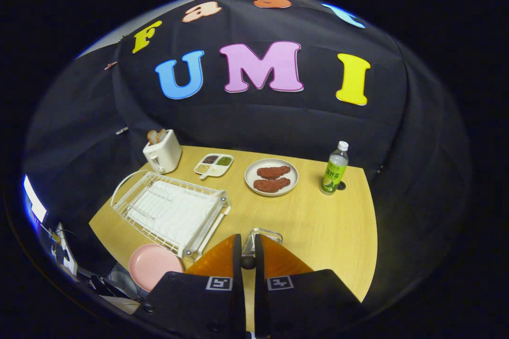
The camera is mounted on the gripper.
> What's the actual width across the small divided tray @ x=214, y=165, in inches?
Roughly 6.9 inches
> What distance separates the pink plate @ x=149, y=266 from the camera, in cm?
Roughly 30.6 centimeters
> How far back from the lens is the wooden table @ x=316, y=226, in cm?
Roughly 40.5 centimeters
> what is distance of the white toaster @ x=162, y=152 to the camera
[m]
Roughly 0.588 meters
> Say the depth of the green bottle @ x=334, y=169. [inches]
Roughly 16.5 inches
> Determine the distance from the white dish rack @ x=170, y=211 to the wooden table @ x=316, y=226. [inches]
Roughly 19.0 inches
